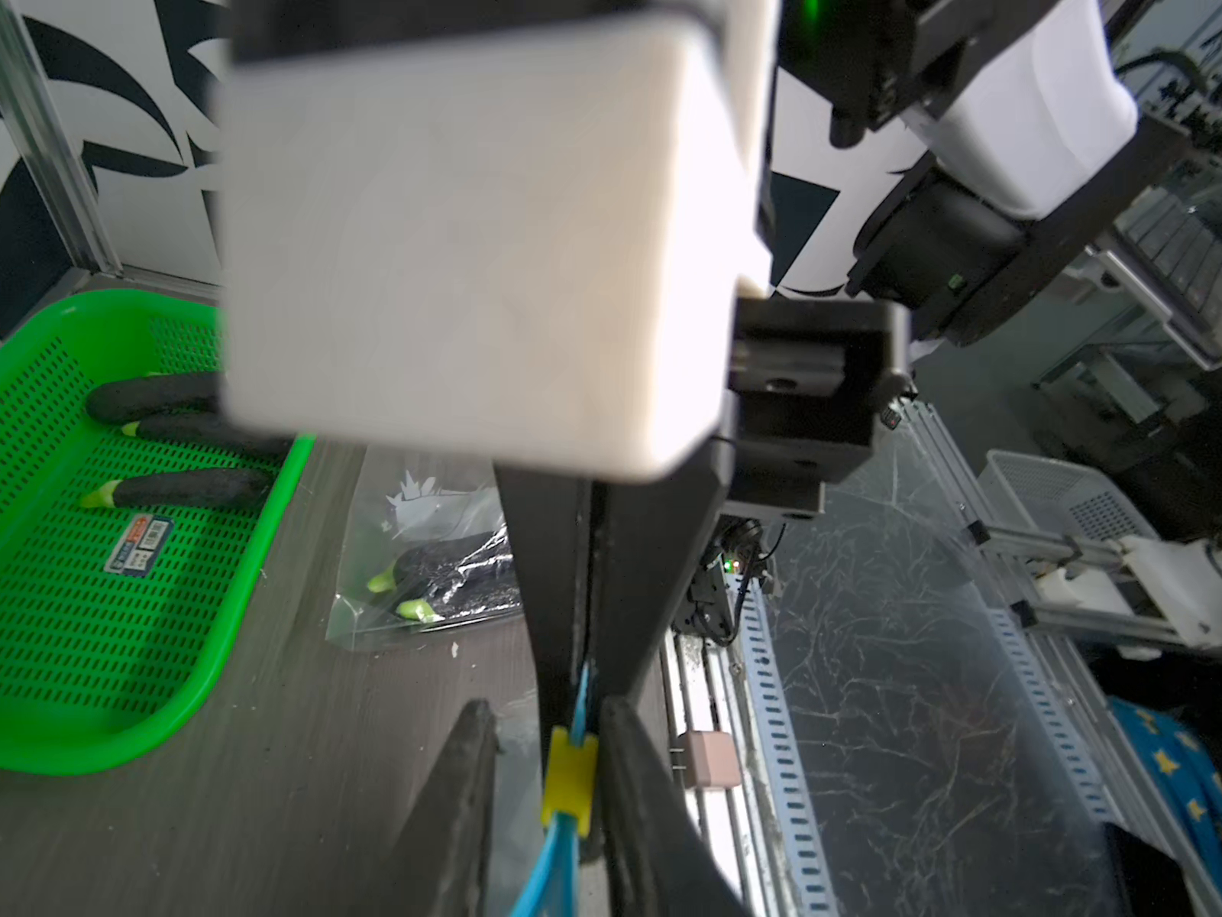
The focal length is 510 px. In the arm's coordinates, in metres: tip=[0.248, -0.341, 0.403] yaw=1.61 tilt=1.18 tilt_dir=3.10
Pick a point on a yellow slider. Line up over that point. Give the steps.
Yellow slider: pixel (568, 781)
Going straight down, the gripper lands at: (539, 731)
Offset right in the picture ≈ 0.006 m
Offset up in the picture ≈ -0.007 m
Picture right, in the arm's axes = (cos(yaw), sin(yaw)) = (cos(1.61), sin(1.61)) = (-0.039, 0.999)
Picture up, in the arm's axes = (-sin(yaw), cos(yaw)) = (-0.999, -0.039)
Move = offset right × picture right + offset up × picture up = 0.006 × (-0.039, 0.999) + (-0.007) × (-0.999, -0.039) = (0.007, 0.006) m
New position = tip + move = (0.248, -0.341) + (0.007, 0.006) = (0.255, -0.335) m
Length of the move = √(0.007² + 0.006²) = 0.009 m
Lined up before moving (within 0.02 m)? 0.009 < 0.02, so yes
